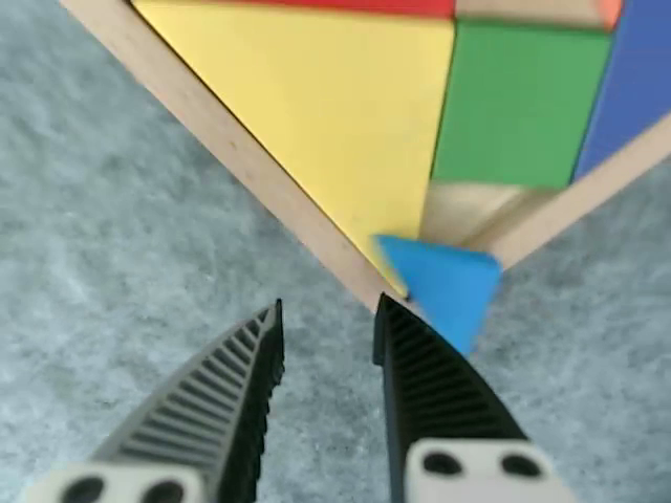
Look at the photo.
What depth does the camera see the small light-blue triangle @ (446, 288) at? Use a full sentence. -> The small light-blue triangle @ (446, 288) appears at a camera distance of 11.7 cm.
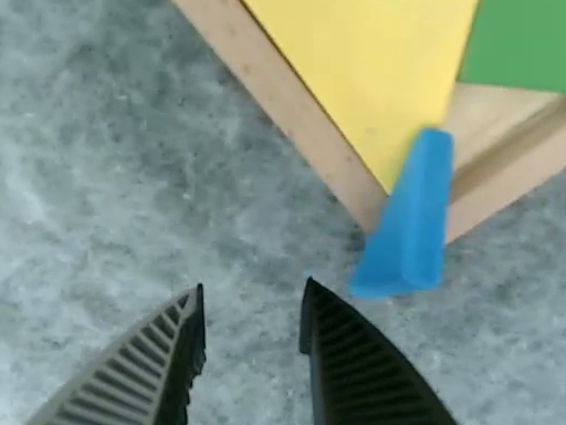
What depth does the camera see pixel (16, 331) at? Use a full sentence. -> Pixel (16, 331) appears at a camera distance of 14.0 cm.
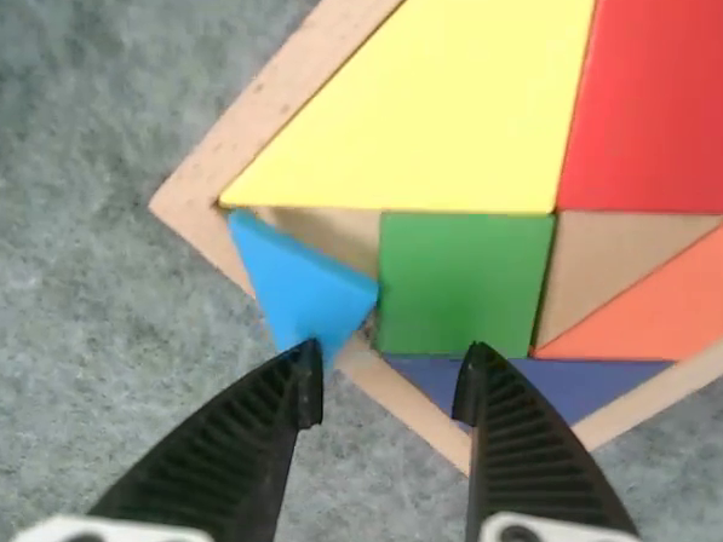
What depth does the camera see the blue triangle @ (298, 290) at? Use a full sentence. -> The blue triangle @ (298, 290) appears at a camera distance of 11.8 cm.
